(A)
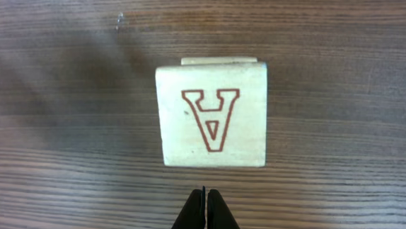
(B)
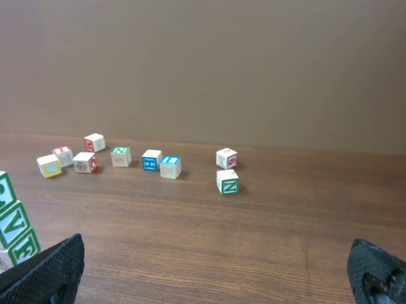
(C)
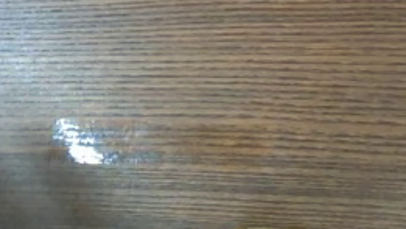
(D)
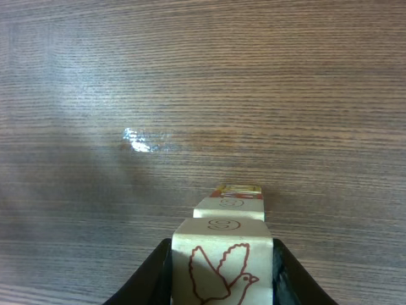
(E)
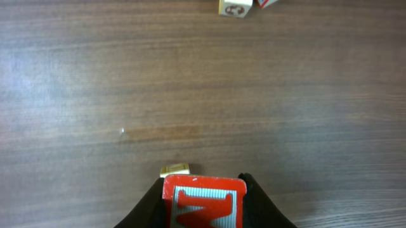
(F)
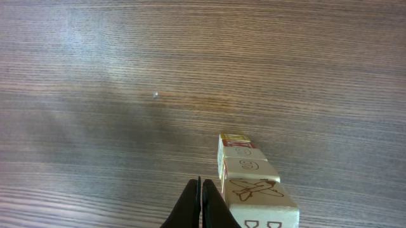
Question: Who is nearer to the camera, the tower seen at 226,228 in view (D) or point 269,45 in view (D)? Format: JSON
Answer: {"value": "tower seen at 226,228 in view (D)"}

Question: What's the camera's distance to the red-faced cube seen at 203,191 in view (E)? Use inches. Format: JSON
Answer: {"value_in": 3.1}

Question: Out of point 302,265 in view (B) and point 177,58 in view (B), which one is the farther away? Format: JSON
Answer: {"value": "point 177,58 in view (B)"}

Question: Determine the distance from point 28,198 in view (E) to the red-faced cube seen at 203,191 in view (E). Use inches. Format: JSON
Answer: {"value_in": 9.5}

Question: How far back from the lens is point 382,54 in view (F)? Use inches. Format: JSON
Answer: {"value_in": 8.6}

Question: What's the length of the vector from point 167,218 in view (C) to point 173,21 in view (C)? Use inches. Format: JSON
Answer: {"value_in": 3.2}

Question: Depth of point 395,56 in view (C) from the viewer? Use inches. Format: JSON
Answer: {"value_in": 7.6}

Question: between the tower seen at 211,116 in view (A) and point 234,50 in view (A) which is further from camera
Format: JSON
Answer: {"value": "point 234,50 in view (A)"}

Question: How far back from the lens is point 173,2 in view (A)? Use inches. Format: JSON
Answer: {"value_in": 7.8}

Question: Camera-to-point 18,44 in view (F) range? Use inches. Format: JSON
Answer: {"value_in": 9.4}

